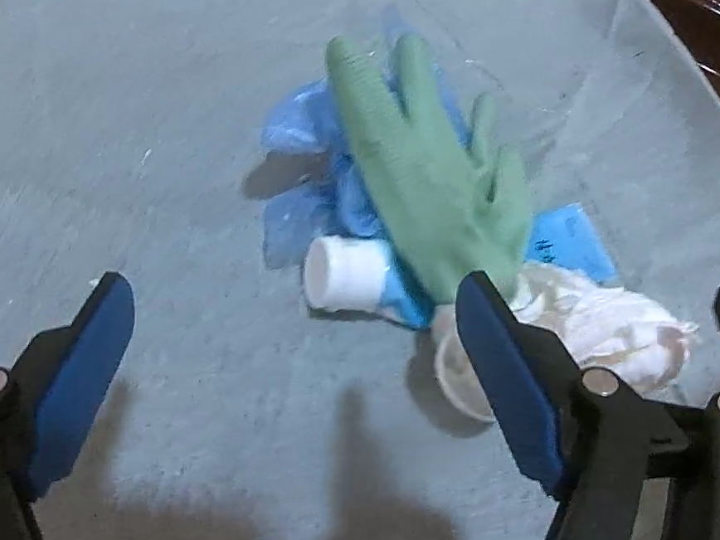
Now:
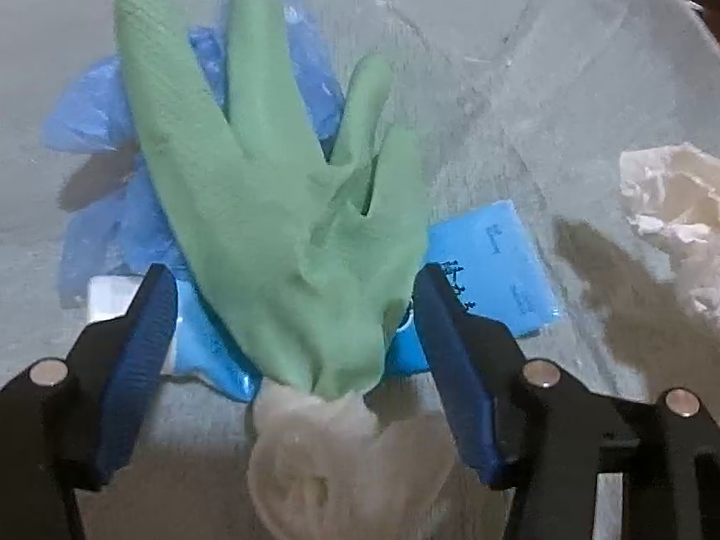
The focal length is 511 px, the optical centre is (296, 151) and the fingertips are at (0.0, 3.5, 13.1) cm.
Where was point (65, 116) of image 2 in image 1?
[283, 126]
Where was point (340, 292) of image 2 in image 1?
[486, 244]
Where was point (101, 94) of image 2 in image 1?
[305, 112]
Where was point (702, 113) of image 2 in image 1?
[707, 155]
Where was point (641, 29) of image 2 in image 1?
[663, 90]
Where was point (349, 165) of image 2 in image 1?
[482, 168]
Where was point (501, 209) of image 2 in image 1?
[573, 209]
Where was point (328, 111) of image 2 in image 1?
[461, 134]
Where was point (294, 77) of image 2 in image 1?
[443, 108]
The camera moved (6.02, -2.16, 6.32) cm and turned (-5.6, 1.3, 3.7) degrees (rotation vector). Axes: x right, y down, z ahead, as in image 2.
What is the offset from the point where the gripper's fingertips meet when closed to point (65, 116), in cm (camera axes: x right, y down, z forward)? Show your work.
Same point in image 1: (283, 126)
Lens distortion: too large to triangulate
Depth by eye ≈ 15.2 cm
Right of the camera ≈ -7.4 cm
Down from the camera ≈ -1.1 cm
From the fingertips = (right, down, depth) - fingertips = (-7.4, -1.1, 15.2) - (0.0, 3.5, 13.1) = (-7.4, -4.6, 2.1) cm
If I closed now, would that point be between the fingertips? no
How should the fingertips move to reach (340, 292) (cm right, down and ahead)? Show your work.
Same point in image 1: (486, 244)
Lens distortion: too large to triangulate
Depth by eye ≈ 11.9 cm
Right of the camera = (x - centre x) * depth / focal length = (340 - 296) * 11.9 / 511 = 1.0 cm
Down from the camera = (y - centre y) * depth / focal length = (292 - 151) * 11.9 / 511 = 3.3 cm
From the fingertips = (right, down, depth) - fingertips = (1.0, 3.3, 11.9) - (0.0, 3.5, 13.1) = (1.0, -0.2, -1.2) cm
If I closed now, would that point be between the fingertips? yes
